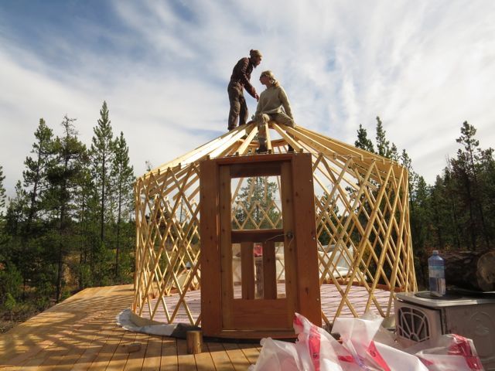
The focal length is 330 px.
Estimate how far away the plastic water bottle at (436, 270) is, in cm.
190.0
